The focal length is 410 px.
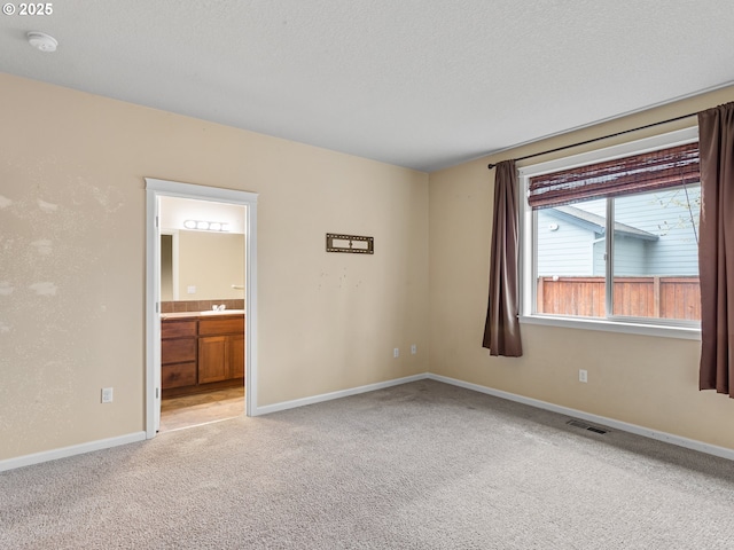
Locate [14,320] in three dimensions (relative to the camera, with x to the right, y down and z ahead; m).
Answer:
(-2.36, 0.30, 2.73)

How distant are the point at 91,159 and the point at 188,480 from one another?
2.37 m

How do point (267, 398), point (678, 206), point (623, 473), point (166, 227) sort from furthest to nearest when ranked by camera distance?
1. point (166, 227)
2. point (267, 398)
3. point (678, 206)
4. point (623, 473)

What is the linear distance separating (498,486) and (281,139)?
134 inches

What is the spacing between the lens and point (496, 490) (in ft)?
7.95

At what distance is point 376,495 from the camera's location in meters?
2.37

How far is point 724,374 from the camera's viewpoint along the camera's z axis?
2.76 m

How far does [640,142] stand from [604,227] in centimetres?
74

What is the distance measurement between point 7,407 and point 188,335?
1869 millimetres

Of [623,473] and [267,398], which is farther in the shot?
[267,398]

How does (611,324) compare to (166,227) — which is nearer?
(611,324)

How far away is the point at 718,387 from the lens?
278 cm

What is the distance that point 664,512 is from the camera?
2.20 metres

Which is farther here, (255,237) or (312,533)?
(255,237)

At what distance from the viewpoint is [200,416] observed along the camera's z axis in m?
3.80

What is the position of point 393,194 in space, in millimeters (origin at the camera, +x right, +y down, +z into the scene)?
(324, -971, 4906)

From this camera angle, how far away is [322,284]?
4293 millimetres

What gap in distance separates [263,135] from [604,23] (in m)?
2.81

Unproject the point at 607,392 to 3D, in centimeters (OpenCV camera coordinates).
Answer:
(207, 101, 352)

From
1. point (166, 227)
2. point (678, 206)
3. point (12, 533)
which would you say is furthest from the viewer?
point (166, 227)

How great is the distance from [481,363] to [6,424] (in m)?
4.12

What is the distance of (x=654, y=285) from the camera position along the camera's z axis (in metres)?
3.33

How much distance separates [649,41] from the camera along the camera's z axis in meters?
2.29
